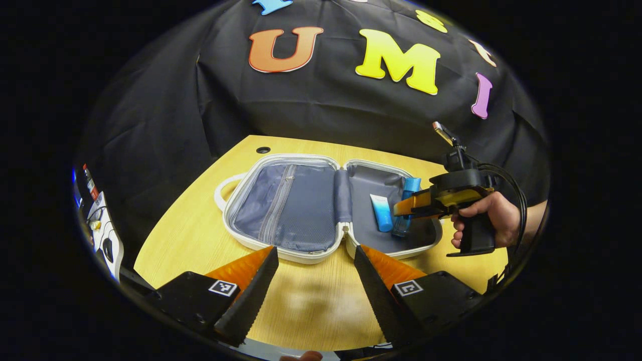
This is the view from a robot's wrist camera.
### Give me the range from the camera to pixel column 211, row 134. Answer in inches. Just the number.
23

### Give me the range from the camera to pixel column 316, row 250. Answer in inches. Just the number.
9

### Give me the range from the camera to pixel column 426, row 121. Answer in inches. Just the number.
19

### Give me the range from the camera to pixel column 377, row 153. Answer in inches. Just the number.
24

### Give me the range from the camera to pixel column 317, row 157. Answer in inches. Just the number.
16

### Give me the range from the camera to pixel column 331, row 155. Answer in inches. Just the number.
22

